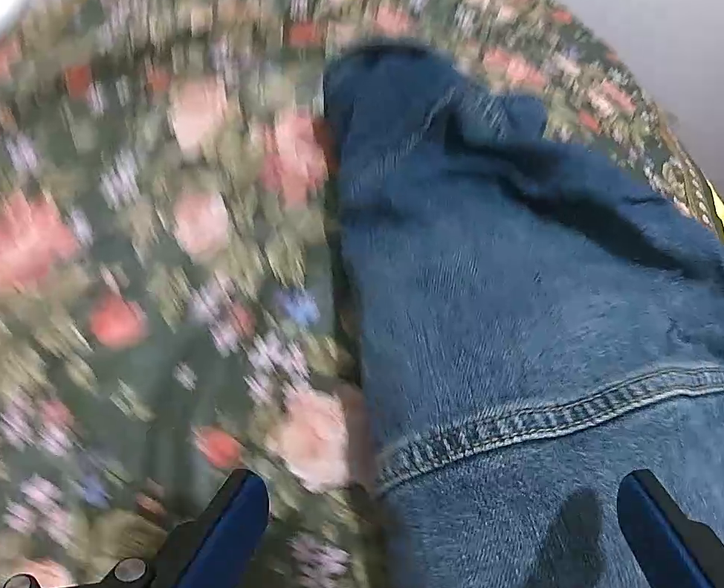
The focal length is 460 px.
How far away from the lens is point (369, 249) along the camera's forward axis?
0.201 meters

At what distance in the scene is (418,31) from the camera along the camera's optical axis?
41.8 cm

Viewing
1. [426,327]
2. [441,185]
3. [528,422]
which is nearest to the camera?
[528,422]

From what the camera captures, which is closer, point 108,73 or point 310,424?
point 310,424

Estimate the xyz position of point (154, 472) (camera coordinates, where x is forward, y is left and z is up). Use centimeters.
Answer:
(18.9, 10.2, -7.9)

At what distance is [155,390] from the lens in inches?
8.19

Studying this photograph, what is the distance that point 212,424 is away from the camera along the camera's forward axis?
20.7 centimetres

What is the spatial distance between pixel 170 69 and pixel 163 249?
13.5cm

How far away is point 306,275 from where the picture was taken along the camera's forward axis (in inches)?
9.54

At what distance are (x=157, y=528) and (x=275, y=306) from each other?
12.5 centimetres

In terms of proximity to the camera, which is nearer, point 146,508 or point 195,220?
point 146,508

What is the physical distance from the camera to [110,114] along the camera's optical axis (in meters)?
0.246

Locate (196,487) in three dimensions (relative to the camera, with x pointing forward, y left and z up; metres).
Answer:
(0.191, 0.081, -0.087)

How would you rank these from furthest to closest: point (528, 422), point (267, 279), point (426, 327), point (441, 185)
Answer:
1. point (267, 279)
2. point (441, 185)
3. point (426, 327)
4. point (528, 422)

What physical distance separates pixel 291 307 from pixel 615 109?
38.6cm

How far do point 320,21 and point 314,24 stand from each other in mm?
18

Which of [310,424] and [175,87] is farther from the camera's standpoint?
[175,87]

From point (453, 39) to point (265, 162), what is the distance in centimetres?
29.8

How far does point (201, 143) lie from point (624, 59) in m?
1.543

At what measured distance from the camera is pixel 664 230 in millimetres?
172

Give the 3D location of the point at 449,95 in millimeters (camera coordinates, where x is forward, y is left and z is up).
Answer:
(188, -36, 90)

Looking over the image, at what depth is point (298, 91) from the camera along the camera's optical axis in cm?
26.1

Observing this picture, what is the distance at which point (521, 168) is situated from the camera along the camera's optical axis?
187 mm
